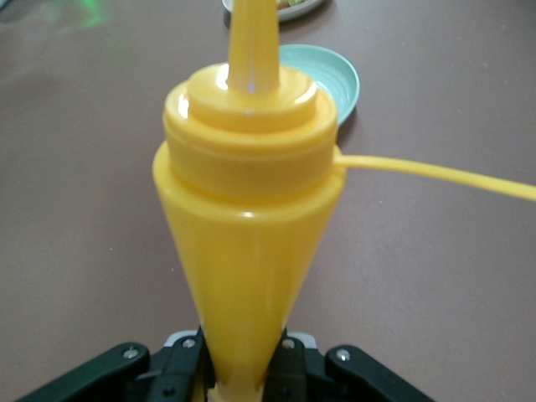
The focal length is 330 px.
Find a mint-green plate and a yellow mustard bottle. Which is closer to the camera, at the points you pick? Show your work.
Mint-green plate: pixel (330, 70), depth ≈ 41.5 cm
Yellow mustard bottle: pixel (249, 183), depth ≈ 6.9 cm
Comparison: 6.9 < 41.5
Closer to the camera: yellow mustard bottle
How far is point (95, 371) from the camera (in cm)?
10.1
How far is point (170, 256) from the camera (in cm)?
31.7
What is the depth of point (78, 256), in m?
0.34
